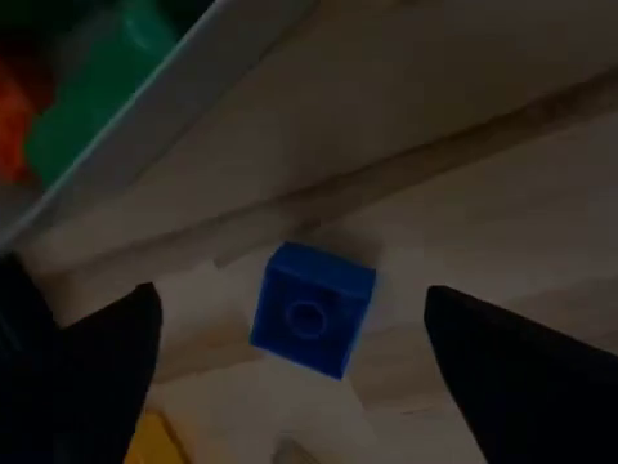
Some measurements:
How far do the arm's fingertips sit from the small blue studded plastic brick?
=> 2 cm
